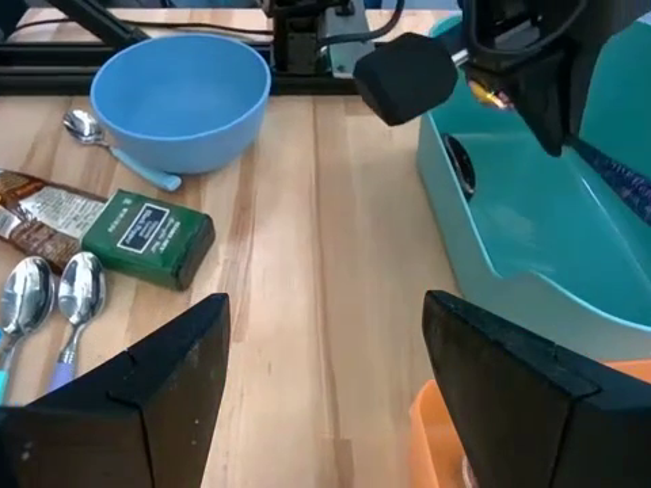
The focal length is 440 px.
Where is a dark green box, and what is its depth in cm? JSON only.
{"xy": [151, 237], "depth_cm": 32.7}
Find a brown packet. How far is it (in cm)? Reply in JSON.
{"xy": [35, 212], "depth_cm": 35.5}
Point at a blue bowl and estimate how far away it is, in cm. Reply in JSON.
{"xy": [181, 87], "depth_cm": 42.8}
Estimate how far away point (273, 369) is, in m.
0.299
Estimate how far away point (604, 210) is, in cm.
38.0
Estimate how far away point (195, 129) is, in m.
0.426
